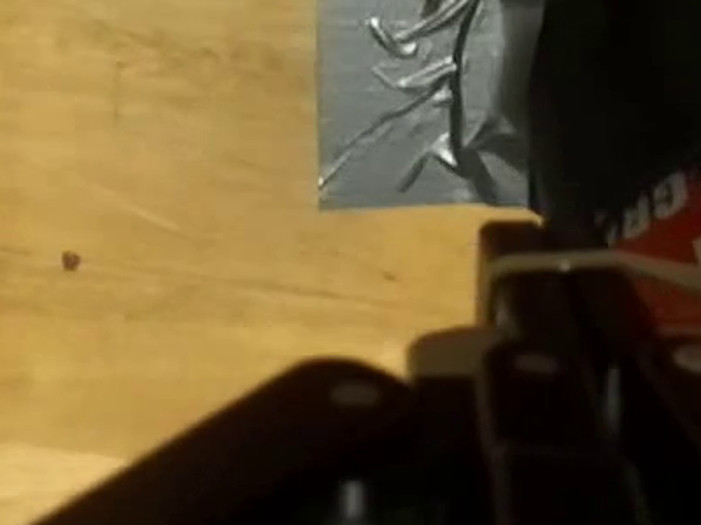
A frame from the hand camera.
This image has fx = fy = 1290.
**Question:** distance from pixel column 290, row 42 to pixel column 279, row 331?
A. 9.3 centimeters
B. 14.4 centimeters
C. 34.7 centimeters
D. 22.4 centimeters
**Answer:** A.

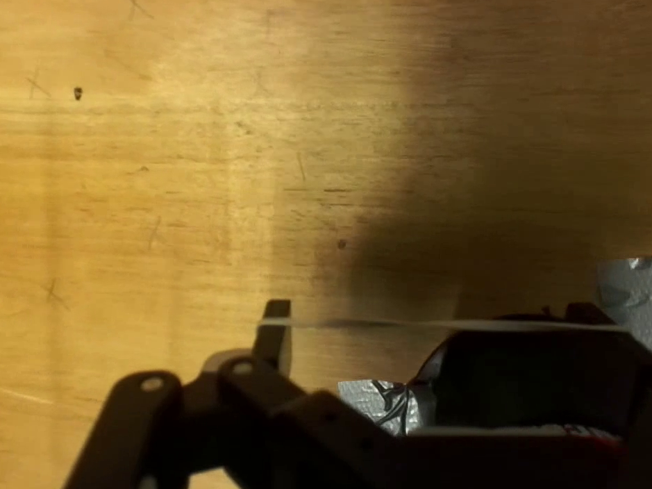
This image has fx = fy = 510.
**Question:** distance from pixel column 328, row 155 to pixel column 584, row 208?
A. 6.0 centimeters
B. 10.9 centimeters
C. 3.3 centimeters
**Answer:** B.

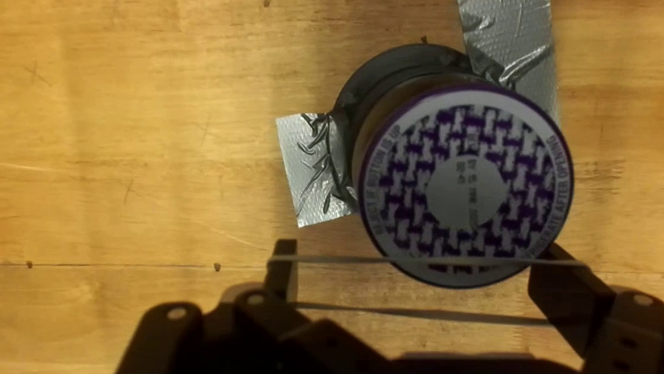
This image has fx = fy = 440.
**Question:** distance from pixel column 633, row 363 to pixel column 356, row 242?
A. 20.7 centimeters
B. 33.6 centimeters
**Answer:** A.

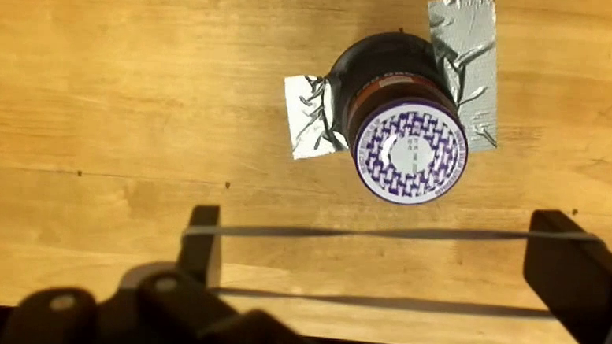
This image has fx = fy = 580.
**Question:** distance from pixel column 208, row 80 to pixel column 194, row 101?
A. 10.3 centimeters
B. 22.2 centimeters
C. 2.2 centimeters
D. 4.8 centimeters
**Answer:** C.

